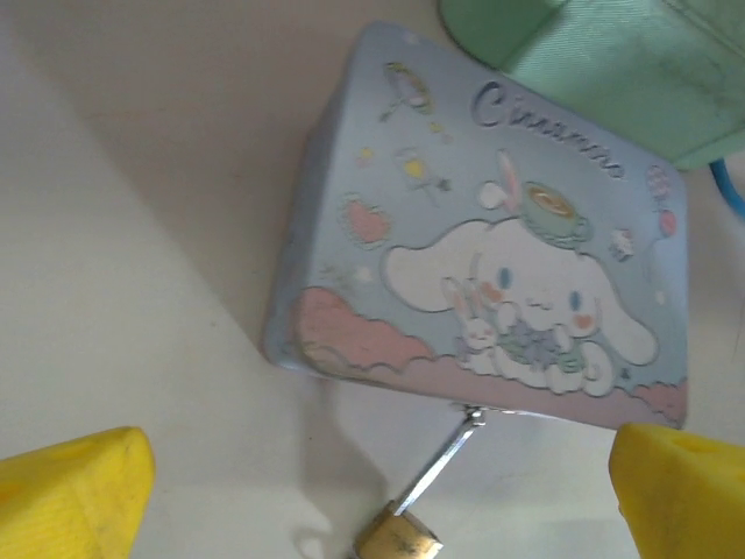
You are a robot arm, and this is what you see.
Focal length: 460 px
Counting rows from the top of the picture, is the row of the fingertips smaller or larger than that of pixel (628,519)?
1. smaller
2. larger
1. smaller

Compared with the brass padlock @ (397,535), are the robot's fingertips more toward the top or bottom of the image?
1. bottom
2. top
2. top

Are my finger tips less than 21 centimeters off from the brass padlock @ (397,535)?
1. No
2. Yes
2. Yes

